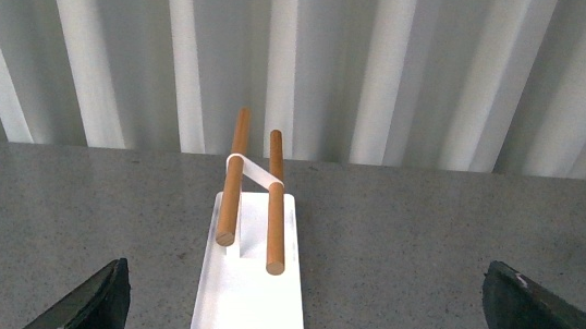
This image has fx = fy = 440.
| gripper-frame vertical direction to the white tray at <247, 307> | down |
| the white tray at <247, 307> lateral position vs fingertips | 0.024m to the left |
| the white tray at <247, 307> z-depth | 0.441m |
